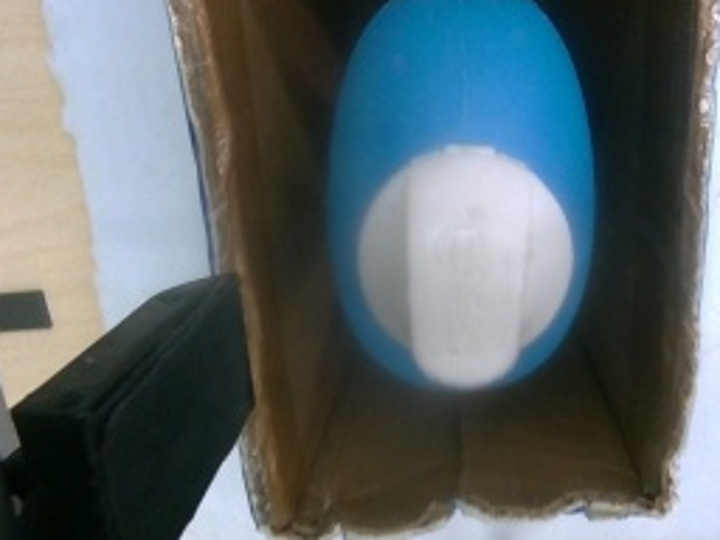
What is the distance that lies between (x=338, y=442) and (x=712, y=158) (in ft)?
0.68

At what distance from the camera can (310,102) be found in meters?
0.20

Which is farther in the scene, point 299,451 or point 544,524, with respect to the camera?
point 544,524

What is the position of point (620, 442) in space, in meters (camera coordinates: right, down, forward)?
(0.066, 0.044, 0.146)

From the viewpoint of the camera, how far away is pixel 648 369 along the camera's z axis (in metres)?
0.13

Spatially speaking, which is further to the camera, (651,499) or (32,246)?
(32,246)

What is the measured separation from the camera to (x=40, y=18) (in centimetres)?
30.9

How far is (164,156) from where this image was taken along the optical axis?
30.2 cm

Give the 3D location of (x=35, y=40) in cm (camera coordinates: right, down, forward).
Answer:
(-15.0, -10.8, 31.3)

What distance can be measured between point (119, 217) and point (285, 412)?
19.4 centimetres

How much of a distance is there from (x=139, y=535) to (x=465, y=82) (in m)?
0.08

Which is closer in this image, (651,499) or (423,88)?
(423,88)

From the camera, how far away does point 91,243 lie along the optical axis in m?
0.34

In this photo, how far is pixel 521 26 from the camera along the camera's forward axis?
112mm

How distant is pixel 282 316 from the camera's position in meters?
0.16

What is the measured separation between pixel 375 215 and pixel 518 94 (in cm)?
3.5

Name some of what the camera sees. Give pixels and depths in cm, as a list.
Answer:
- blue bottle (462, 187): 8.6 cm

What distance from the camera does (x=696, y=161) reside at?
4.24 inches
